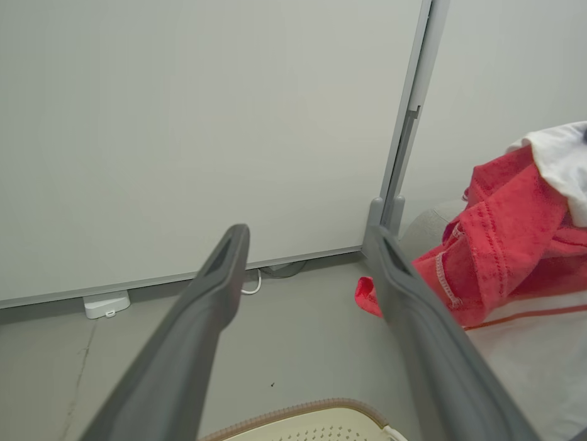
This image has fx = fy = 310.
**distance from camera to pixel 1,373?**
Estimated at 601 millimetres.

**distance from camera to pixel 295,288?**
Estimated at 862 millimetres.

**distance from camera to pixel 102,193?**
Estimated at 625 millimetres.

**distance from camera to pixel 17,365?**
Estimated at 619 millimetres.

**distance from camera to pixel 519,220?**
Estimated at 169 millimetres.

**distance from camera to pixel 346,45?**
Estimated at 639 millimetres.

